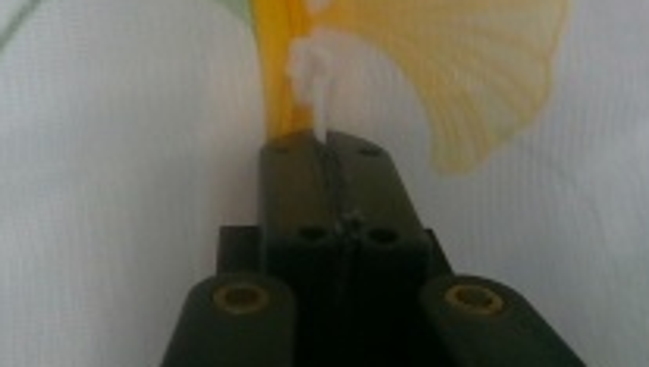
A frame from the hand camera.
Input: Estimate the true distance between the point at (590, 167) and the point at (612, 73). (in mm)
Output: 19
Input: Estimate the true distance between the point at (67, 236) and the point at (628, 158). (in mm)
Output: 104
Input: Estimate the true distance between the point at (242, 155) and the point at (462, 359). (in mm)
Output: 52
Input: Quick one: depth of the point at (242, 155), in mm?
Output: 105
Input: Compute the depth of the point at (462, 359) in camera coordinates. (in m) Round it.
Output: 0.06
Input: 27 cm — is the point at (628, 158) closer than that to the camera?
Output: yes
